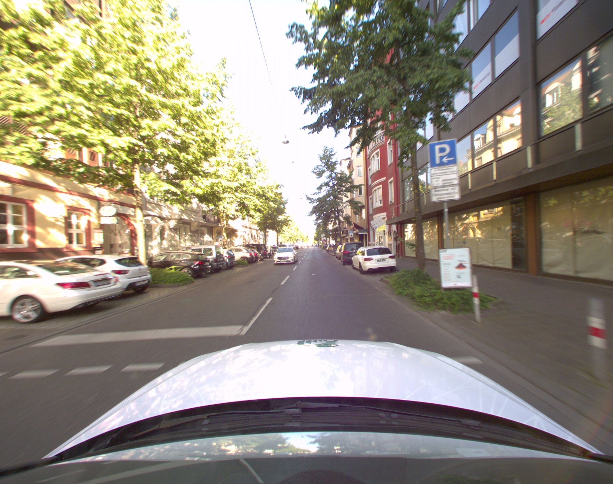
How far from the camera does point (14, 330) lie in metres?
5.42

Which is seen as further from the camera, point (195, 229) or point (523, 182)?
point (195, 229)

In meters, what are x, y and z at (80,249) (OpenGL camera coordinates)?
(-12.04, -0.42, -13.67)

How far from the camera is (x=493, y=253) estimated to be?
1003 cm

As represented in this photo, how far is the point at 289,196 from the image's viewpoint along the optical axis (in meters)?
41.0

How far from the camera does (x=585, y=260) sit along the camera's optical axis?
21.5ft

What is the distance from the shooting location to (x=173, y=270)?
38.4ft

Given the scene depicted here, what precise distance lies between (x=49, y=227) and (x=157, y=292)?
7516mm

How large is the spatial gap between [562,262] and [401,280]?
474cm

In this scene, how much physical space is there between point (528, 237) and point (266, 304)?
8.99 meters

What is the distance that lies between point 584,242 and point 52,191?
20.7 metres

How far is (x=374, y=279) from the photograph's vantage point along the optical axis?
10290 mm

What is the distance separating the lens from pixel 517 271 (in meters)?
8.72

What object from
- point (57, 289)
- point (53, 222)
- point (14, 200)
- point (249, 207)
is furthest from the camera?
point (249, 207)

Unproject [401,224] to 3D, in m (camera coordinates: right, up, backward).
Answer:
(7.95, 1.47, -20.59)

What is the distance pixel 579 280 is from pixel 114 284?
42.3 feet

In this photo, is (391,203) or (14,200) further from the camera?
(391,203)

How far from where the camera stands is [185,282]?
36.9 ft

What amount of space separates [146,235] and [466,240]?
21855mm

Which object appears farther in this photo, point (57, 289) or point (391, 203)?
point (391, 203)

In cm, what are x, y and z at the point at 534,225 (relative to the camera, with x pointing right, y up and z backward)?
(761, 55, -804)

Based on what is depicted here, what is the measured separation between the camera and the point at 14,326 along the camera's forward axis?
5667mm

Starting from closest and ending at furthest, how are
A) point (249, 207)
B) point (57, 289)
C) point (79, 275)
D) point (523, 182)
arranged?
point (57, 289) → point (79, 275) → point (523, 182) → point (249, 207)
